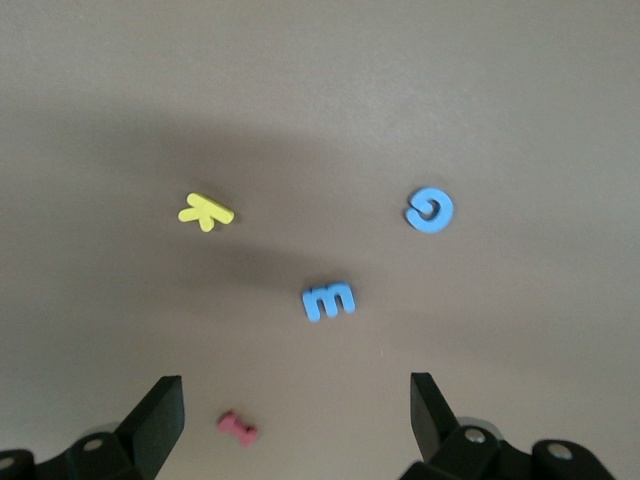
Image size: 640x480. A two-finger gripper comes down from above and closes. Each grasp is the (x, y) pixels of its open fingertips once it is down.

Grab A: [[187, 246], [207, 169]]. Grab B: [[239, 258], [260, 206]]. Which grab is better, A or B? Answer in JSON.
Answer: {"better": "A", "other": "misses"}

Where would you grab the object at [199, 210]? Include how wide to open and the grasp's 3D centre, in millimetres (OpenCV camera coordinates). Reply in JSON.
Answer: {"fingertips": [[186, 239], [223, 185]], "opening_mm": 49, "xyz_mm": [-83, -20, 274]}

